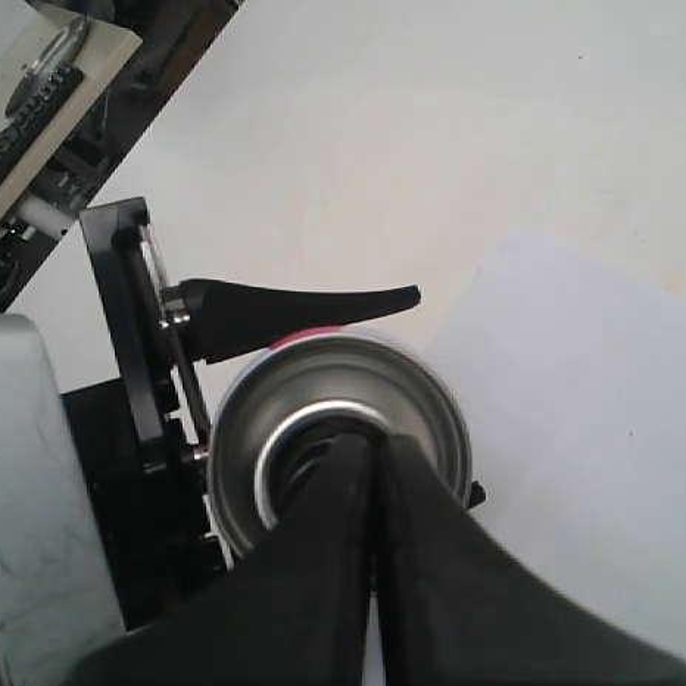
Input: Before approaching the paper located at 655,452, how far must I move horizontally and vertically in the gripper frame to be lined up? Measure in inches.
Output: Right 4.1 inches, down 2.4 inches
